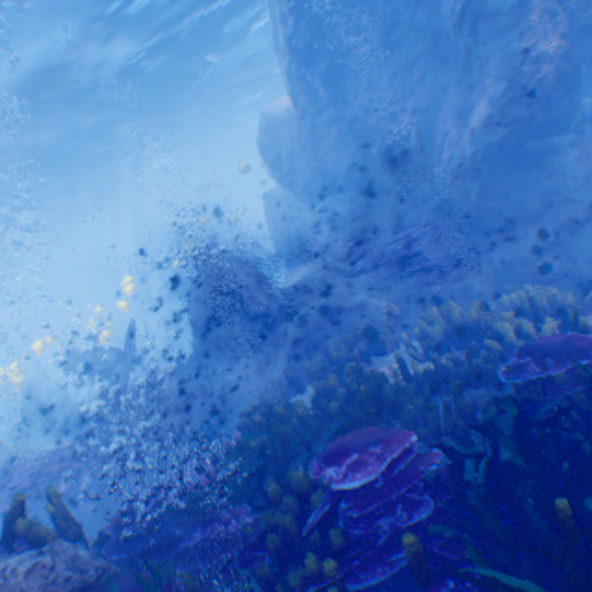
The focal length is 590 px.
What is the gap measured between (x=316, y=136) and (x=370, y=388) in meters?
11.3

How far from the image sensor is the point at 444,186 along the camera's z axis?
13.8 meters

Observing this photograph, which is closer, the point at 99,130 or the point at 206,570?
the point at 206,570

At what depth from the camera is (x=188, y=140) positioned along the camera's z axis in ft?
126

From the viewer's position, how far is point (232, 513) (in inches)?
232

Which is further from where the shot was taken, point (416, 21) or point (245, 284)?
point (245, 284)

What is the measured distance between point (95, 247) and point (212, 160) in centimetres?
2250

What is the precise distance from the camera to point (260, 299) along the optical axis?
17183mm

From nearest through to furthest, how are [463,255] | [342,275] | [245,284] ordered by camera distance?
[463,255] < [342,275] < [245,284]

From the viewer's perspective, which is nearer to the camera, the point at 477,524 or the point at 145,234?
the point at 477,524

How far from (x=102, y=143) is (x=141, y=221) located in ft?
67.0

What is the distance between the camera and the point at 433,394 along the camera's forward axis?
9.12 metres

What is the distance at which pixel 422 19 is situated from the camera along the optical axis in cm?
1347

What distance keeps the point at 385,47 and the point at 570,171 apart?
201 inches

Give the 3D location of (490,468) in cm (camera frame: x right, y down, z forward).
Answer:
(155, 143, 540)

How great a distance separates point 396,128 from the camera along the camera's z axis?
15.2 metres

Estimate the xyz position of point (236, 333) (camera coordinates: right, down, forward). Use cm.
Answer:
(-183, 107, 1735)

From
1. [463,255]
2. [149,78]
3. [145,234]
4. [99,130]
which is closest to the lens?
[463,255]

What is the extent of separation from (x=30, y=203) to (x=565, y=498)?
32993 millimetres

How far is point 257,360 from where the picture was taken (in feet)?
53.4

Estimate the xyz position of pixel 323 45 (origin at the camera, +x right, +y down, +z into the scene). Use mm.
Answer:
(606, -6510, 15670)

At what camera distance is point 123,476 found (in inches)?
604

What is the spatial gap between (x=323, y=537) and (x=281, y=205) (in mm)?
21034
